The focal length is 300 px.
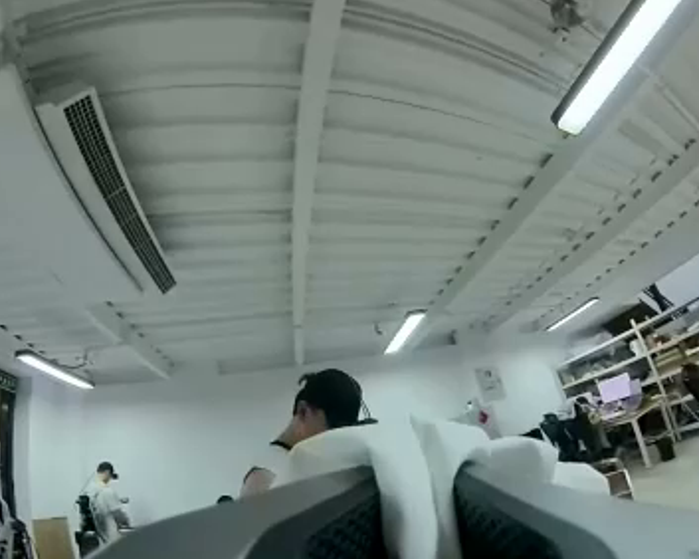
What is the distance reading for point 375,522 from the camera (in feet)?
0.259

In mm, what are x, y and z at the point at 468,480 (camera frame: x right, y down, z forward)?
(35, 63, 75)

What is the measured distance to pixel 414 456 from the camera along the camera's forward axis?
8.6 cm

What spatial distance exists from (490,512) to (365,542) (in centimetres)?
4.1

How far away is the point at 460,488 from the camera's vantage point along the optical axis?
0.252 ft

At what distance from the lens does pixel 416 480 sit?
0.262 ft

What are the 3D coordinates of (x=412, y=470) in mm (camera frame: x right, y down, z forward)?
(18, 61, 82)

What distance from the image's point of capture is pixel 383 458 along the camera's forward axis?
0.086 meters

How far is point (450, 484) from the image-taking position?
8.0 cm

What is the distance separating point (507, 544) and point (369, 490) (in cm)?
4.4

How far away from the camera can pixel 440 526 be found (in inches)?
2.93

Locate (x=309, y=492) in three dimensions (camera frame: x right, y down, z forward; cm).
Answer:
(-1.4, 5.9, 7.3)

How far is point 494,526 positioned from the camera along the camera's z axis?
0.060 metres

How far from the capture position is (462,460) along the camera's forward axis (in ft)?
0.278
